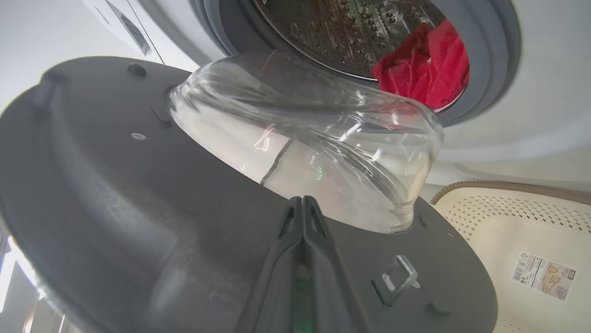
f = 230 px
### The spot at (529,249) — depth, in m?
About 0.359 metres

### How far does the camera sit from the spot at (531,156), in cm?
About 26.4 centimetres

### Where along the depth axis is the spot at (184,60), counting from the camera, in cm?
About 40.3 centimetres

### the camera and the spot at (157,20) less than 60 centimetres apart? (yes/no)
Yes

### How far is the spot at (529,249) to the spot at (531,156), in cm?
About 20.0 centimetres

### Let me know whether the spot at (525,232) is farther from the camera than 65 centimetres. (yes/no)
No

